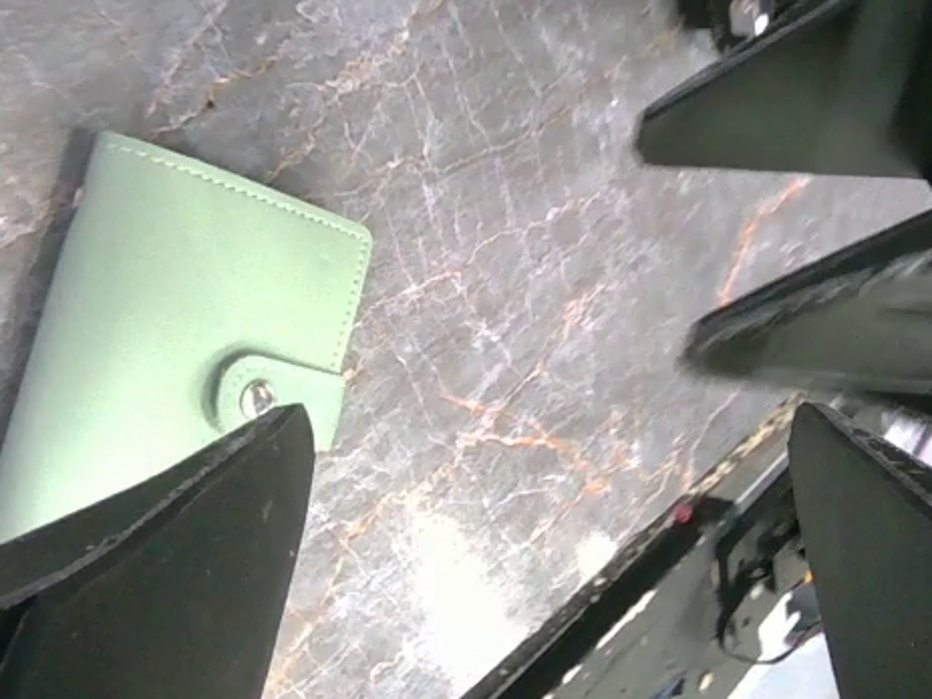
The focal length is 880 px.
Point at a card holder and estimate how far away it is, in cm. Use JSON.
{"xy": [200, 307], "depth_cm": 21.2}
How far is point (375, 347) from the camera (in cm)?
27.3
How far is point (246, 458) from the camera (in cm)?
11.9
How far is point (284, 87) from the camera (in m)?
0.236
